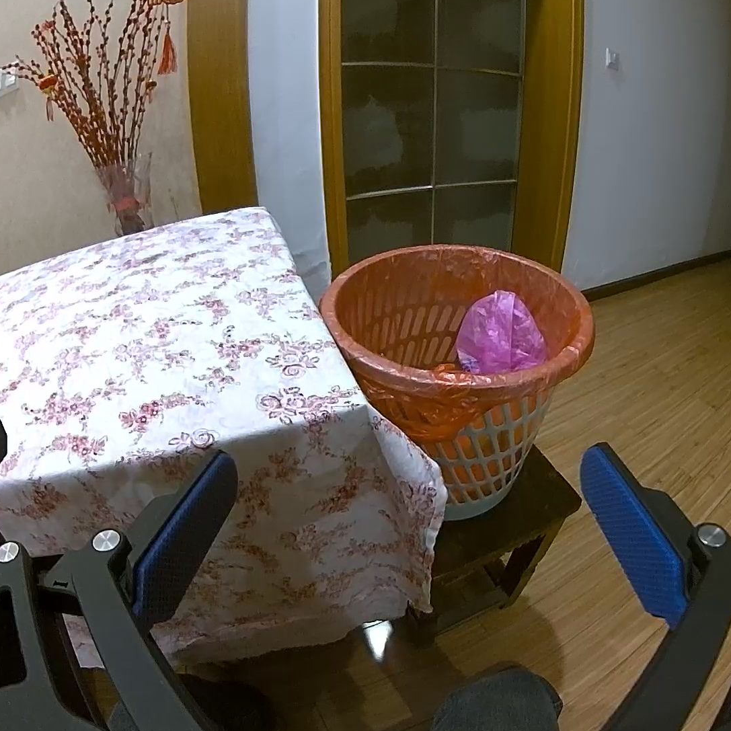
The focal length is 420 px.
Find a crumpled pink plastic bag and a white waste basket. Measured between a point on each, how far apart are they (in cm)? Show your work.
Crumpled pink plastic bag: pixel (501, 333), depth ≈ 50.2 cm
White waste basket: pixel (483, 440), depth ≈ 38.0 cm
Gap across the image ≈ 11.0 cm
Depth gap = 50.2 - 38.0 = 12.2 cm
Total distance = √(gap across the image² + depth gap²) = √(11.0² + 12.2²) = 16.4 cm
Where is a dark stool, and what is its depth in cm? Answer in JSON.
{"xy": [506, 524], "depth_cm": 49.7}
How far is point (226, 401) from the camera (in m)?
0.272
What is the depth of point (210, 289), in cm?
42.5
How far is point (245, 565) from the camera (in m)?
0.307
